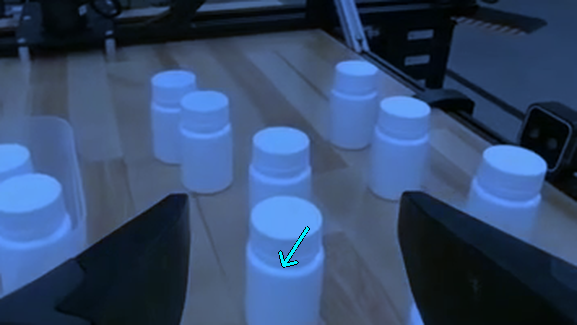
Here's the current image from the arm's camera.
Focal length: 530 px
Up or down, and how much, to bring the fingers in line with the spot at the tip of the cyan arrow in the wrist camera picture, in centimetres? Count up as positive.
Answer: -9.5
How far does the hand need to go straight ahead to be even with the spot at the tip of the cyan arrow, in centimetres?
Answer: 11.9
